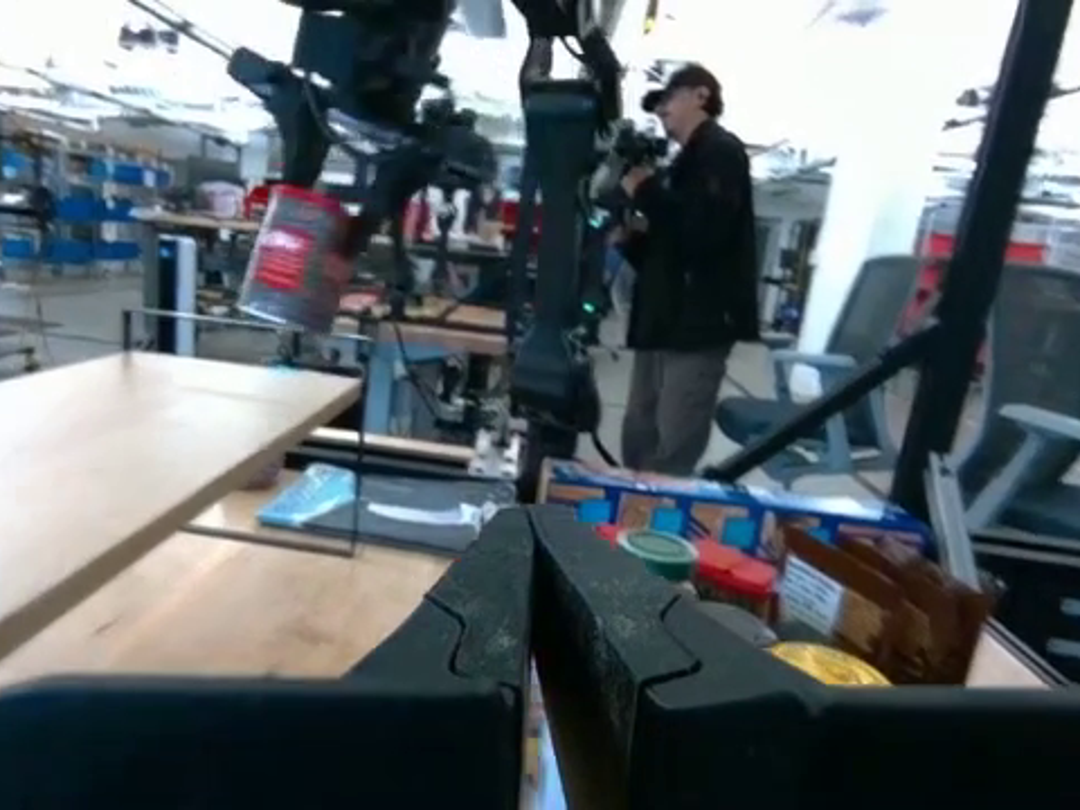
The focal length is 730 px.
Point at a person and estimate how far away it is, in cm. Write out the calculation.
Location: (696, 226)
Opposite edges: (633, 269), (757, 268)
Size in pixels = sqrt((757 - 633)^2 + (269 - 268)^2) = 124 px
Actual size ≈ 32.9 cm
Distance from the camera = focal length * actual size / size in pixels = 730 * 32.9 / 124 = 193.7 cm
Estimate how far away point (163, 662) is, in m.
0.434
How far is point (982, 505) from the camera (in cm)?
136.4
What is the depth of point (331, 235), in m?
0.454
